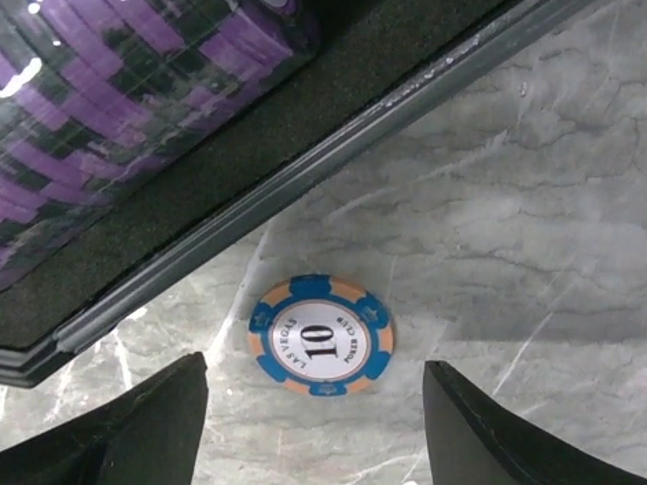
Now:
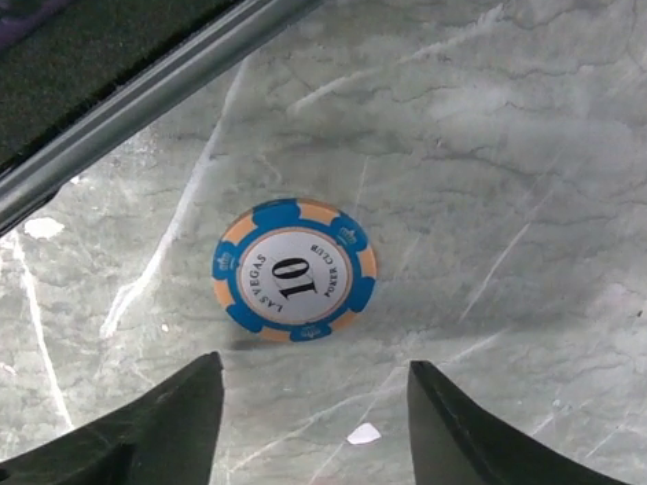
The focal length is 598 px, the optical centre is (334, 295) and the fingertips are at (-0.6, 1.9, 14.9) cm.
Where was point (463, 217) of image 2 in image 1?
[487, 307]
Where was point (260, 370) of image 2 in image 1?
[311, 430]
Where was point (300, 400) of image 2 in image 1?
[348, 457]
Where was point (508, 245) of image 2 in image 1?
[533, 331]
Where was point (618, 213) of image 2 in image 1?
[642, 305]
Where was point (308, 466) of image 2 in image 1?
out of view
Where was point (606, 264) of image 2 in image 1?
[634, 350]
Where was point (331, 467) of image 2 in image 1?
out of view
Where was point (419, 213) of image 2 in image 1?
[445, 304]
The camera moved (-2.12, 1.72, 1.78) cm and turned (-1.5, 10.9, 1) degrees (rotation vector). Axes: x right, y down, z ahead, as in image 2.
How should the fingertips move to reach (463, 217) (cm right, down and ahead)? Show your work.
Match in image 1: (487, 307)
Lens distortion: small
Without the rotation = (487, 307) rotated by (1.5, -10.9, -1) degrees = (370, 290)
Disparity in x = 370 - 463 = -93 px
Pixels from centre = 370 - 334 = 36 px
Depth = (focal length · move right - pixels from centre · move ahead) / disparity = (598 · (-2.12) - 36 · 1.78) / (-93) = (-1267.76 - 64.08) / (-93) = -1331.84 / (-93) = 14.3 cm
Right of the camera = (x - centre x) · depth / focal length = (463 - 334) · 14.3 / 598 = 3.1 cm
Down from the camera = (y - centre y) · depth / focal length = (217 - 295) · 14.3 / 598 = -1.9 cm
Offset = (right, down, depth) - fingertips = (3.1, -1.9, 14.3) - (-0.6, 1.9, 14.9) = (3.7, -3.8, -0.6) cm
Between the fingers? no
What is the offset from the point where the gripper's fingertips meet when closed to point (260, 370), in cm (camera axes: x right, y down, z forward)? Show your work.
Match in image 1: (311, 430)
Lens distortion: small
Without the rotation = (311, 430) rotated by (1.5, -10.9, -1) degrees = (198, 418)
Disparity in x = 198 - 260 = -62 px
Pixels from centre = 198 - 334 = -136 px
Depth = (focal length · move right - pixels from centre · move ahead) / disparity = (598 · (-2.12) - (-136) · 1.78) / (-62) = (-1267.76 - (-242.08)) / (-62) = -1025.68 / (-62) = 16.5 cm
Right of the camera = (x - centre x) · depth / focal length = (260 - 334) · 16.5 / 598 = -2.0 cm
Down from the camera = (y - centre y) · depth / focal length = (370 - 295) · 16.5 / 598 = 2.1 cm
Offset = (right, down, depth) - fingertips = (-2.0, 2.1, 16.5) - (-0.6, 1.9, 14.9) = (-1.4, 0.2, 1.6) cm
Between the fingers? maybe
